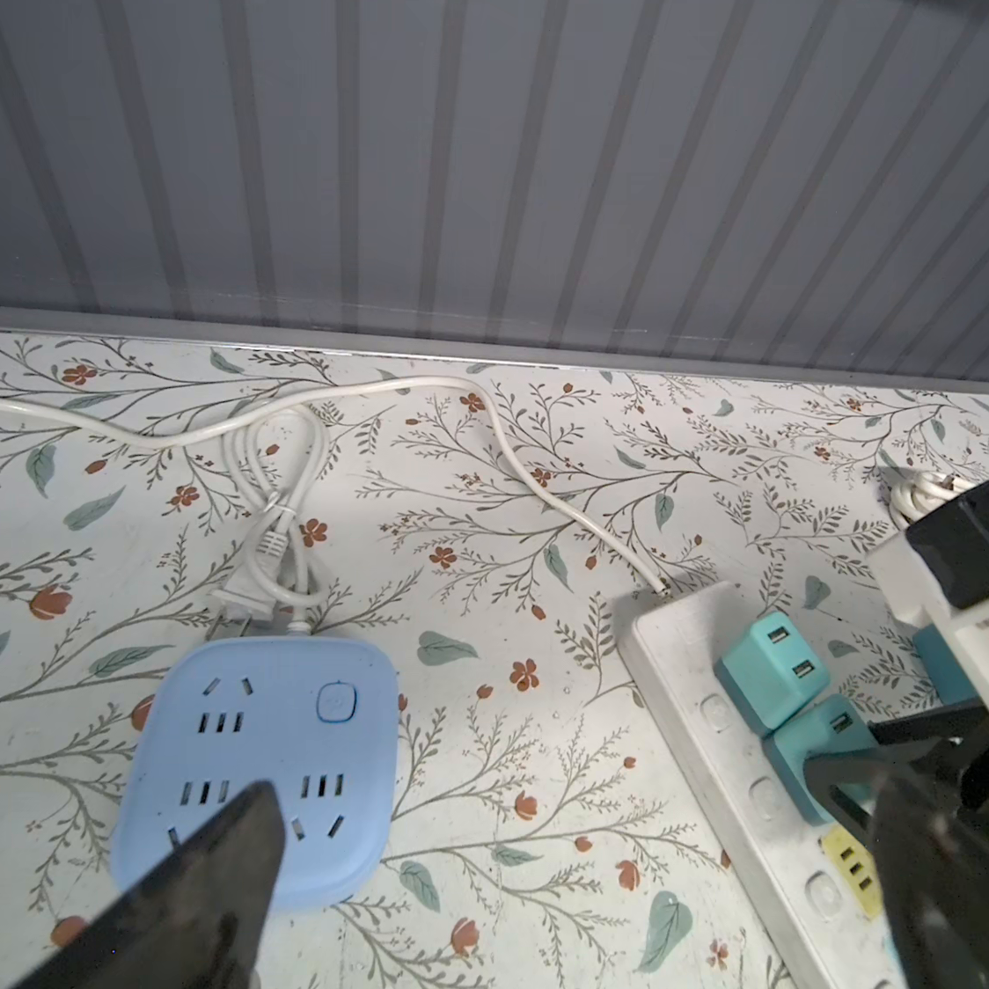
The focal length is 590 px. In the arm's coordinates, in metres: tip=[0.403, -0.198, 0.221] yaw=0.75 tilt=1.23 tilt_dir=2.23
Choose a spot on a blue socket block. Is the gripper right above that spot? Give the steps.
Blue socket block: at (278, 707)
Where the gripper would land: (440, 972)
Offset right in the image ≈ -0.084 m
Offset up in the image ≈ 0.080 m
Image right, in the arm's axes = (cos(yaw), sin(yaw)) = (cos(0.75), sin(0.75)) = (0.732, 0.682)
Image up, in the arm's axes = (-sin(yaw), cos(yaw)) = (-0.682, 0.732)
Move = offset right × image right + offset up × image up = -0.084 × (0.732, 0.682) + 0.080 × (-0.682, 0.732) = (-0.116, 0.001) m
Target = tip + move = (0.403, -0.198) + (-0.116, 0.001) = (0.287, -0.197) m
Distance to move = √((-0.116)² + 0.001²) = 0.116 m
Lined up (within 0.02 m)? 0.116 ≥ 0.02, so no
